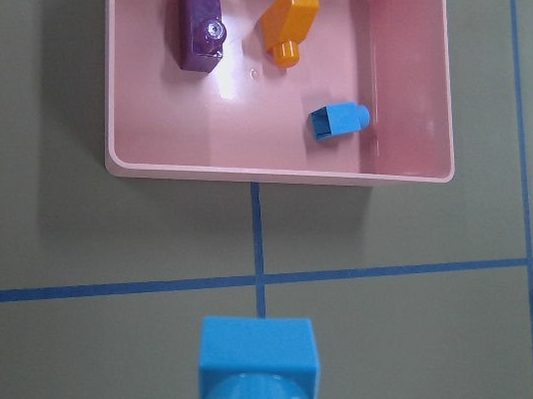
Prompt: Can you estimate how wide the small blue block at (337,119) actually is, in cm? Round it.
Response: 3 cm

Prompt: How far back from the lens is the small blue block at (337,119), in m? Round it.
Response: 0.48 m

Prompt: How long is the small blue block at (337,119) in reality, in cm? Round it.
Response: 6 cm

